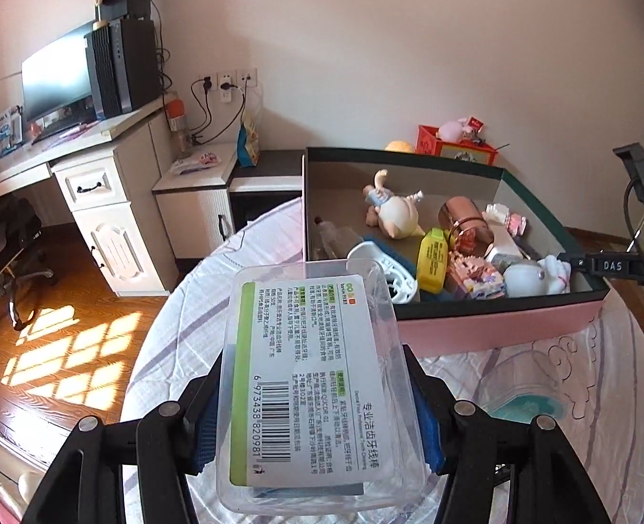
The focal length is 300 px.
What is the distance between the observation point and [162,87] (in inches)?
38.39

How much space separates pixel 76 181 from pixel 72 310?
69.1 cm

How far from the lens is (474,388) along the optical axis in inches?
6.89

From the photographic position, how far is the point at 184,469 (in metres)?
0.057

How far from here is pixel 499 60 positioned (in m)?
0.972

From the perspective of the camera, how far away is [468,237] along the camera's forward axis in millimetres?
249

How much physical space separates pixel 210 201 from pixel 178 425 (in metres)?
1.034

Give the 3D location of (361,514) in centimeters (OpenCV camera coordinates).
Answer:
(2.3, 13.5, 11.5)

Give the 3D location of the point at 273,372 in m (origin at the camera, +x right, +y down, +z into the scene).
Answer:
(-0.014, 0.033, 0.084)

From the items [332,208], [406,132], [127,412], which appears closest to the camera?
[127,412]

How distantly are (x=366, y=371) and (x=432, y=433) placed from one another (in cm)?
2.7

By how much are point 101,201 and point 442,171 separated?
3.250 ft

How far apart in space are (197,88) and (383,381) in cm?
134.4

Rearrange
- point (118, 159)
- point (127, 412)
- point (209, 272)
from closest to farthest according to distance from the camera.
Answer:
point (127, 412)
point (209, 272)
point (118, 159)

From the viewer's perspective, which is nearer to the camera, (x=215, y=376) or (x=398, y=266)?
(x=215, y=376)

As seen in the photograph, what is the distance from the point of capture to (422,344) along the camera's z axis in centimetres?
18.0

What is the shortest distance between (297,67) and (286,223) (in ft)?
3.481

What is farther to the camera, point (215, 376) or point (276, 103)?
point (276, 103)

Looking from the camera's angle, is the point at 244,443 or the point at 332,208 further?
the point at 332,208

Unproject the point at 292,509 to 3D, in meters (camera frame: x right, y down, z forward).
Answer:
(-0.007, 0.066, 0.058)

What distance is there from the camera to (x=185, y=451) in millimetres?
59

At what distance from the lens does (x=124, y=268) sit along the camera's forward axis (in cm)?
98.5

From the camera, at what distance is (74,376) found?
0.786 metres
